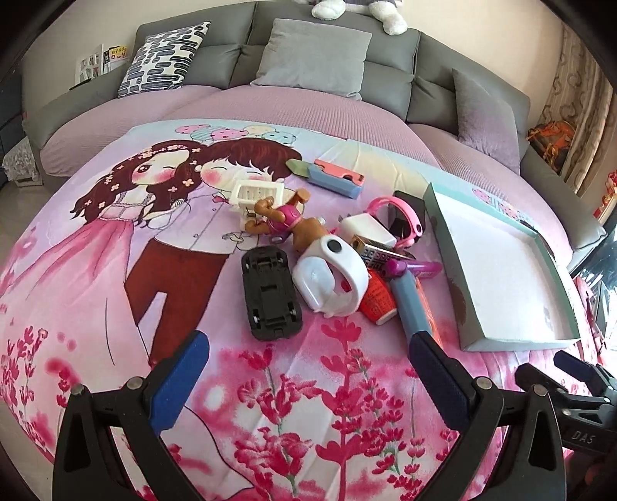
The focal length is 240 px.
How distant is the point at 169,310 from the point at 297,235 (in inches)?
4.60

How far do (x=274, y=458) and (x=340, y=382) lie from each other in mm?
68

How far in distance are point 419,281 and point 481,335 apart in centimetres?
7.6

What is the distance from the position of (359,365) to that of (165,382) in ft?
0.419

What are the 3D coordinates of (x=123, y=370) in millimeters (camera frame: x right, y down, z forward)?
(-128, 74, 116)

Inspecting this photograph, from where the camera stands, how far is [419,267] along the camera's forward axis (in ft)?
0.642

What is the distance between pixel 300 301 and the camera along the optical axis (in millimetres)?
181

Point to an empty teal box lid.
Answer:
(508, 341)

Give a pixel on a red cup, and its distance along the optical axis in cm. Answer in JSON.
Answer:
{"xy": [380, 302], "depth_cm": 17.4}

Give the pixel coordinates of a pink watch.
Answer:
[401, 218]

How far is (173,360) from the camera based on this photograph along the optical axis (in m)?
0.078

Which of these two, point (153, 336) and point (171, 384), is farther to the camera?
point (153, 336)

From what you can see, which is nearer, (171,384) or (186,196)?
(171,384)

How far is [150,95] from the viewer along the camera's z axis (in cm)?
58.9

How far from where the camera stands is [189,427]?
4.23 inches

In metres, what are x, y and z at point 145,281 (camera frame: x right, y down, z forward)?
(-0.133, 0.013, 0.162)

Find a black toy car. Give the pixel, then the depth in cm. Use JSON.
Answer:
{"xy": [271, 293], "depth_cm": 15.5}

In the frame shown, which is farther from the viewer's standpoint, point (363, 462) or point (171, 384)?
point (363, 462)

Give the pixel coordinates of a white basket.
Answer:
(257, 194)

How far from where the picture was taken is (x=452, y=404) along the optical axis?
6.2cm

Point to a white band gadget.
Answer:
(331,275)

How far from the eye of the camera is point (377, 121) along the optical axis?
0.567m

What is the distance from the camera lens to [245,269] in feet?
0.542
